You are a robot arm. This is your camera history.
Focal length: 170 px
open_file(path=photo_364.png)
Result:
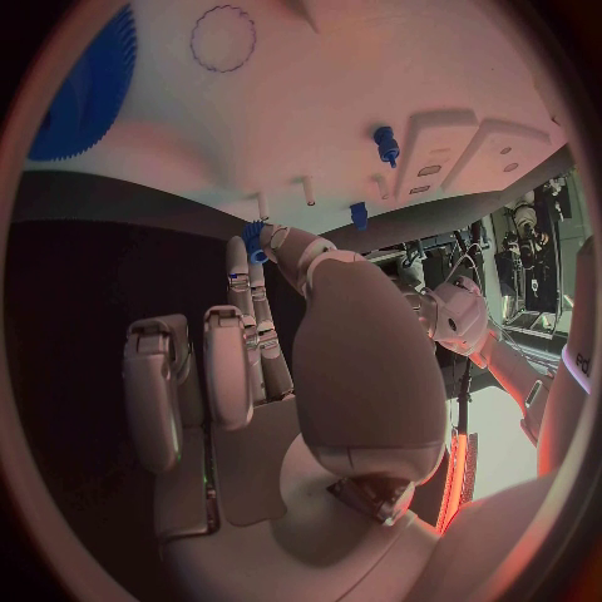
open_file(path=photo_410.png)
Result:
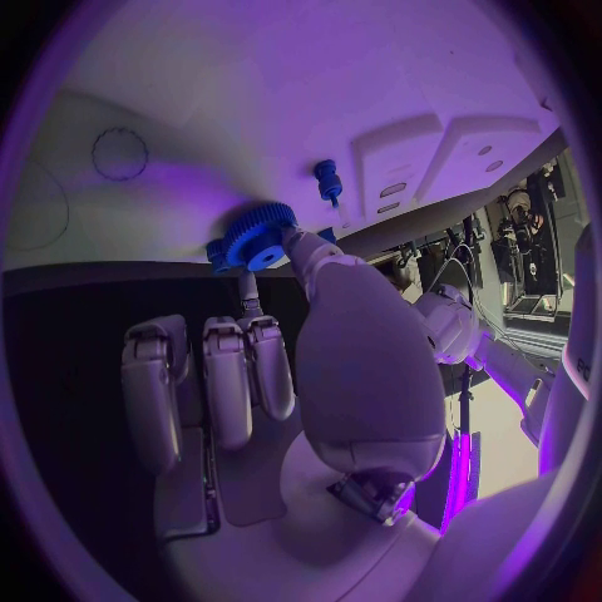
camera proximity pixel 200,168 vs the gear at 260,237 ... pixel 200,168
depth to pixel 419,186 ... 11.7 centimeters
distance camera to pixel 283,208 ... 11.4 centimeters
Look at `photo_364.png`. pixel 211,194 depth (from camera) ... 11.4 centimeters
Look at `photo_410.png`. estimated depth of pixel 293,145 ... 6.8 centimeters
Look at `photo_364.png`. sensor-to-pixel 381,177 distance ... 13.6 centimeters
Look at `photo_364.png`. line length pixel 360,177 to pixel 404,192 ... 6.2 centimeters
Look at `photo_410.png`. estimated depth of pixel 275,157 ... 7.3 centimeters
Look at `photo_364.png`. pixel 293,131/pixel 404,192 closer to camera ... pixel 293,131
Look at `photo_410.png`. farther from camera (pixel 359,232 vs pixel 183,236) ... pixel 359,232
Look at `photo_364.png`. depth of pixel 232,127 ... 6.7 centimeters
